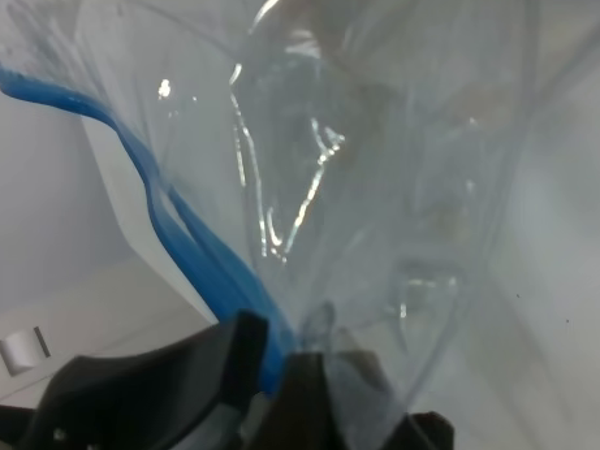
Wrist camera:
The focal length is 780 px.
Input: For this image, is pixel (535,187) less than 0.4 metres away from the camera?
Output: Yes.
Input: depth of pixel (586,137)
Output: 0.198 metres.
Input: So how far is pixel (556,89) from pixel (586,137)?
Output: 0.014 metres.
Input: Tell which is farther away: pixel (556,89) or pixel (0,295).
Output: Pixel (0,295).
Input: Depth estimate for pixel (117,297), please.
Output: 1.066 metres.
